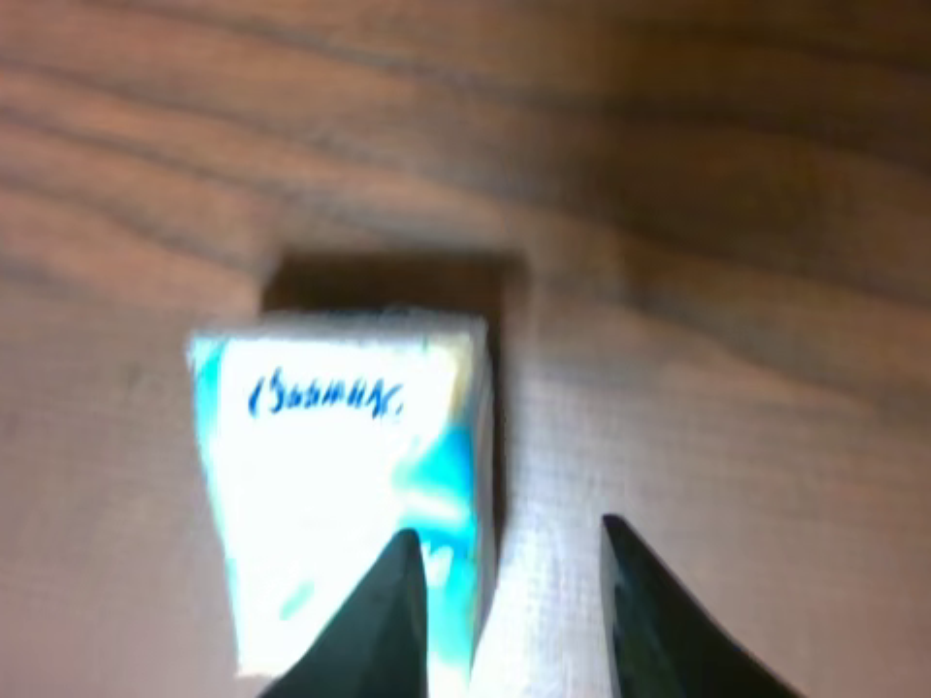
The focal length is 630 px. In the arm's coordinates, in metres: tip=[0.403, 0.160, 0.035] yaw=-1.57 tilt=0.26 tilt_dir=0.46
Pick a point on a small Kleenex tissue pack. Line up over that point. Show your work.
Small Kleenex tissue pack: at (342, 398)
Spot straight below the gripper: (519, 460)
Offset right in the picture ≈ -0.029 m
Offset up in the picture ≈ 0.022 m
Picture right, in the arm's axes = (cos(yaw), sin(yaw)) = (cos(-1.57), sin(-1.57)) = (0.001, -1.000)
Picture up, in the arm's axes = (-sin(yaw), cos(yaw)) = (1.000, 0.001)
Move = offset right × picture right + offset up × picture up = -0.029 × (0.001, -1.000) + 0.022 × (1.000, 0.001) = (0.022, 0.029) m
Target = tip + move = (0.403, 0.160) + (0.022, 0.029) = (0.425, 0.189) m
Length of the move = √(0.022² + 0.029²) = 0.036 m
Lined up to begin with (within 0.02 m)? 0.036 ≥ 0.02, so no
